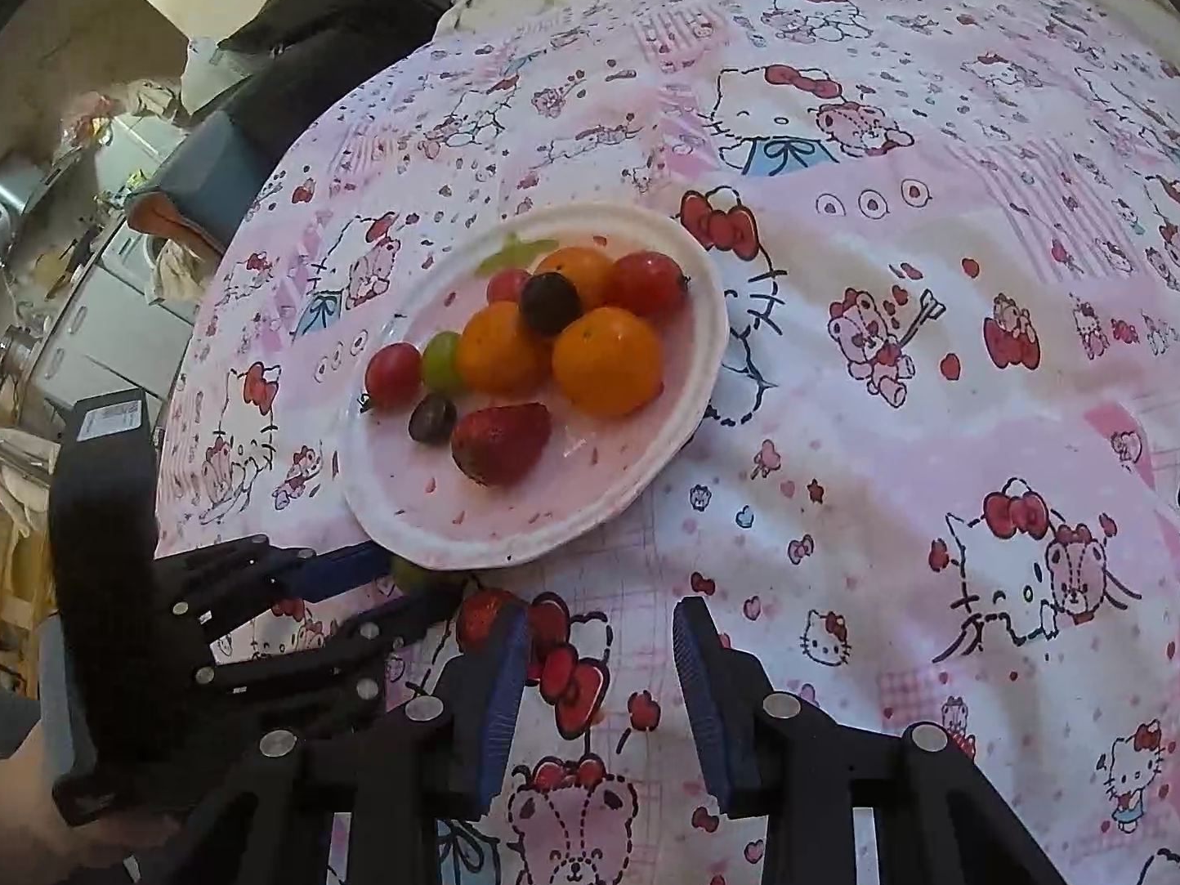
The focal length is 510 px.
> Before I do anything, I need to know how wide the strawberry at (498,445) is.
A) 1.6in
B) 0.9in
A
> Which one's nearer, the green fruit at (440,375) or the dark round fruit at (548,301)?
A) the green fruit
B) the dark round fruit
B
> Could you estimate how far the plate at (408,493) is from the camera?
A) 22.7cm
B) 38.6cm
A
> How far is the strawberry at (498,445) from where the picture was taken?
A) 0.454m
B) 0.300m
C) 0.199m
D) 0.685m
C
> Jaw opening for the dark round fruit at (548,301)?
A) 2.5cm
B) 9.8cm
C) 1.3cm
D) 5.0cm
A
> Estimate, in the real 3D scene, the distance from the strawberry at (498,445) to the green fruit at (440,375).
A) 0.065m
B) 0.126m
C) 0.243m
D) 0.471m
A
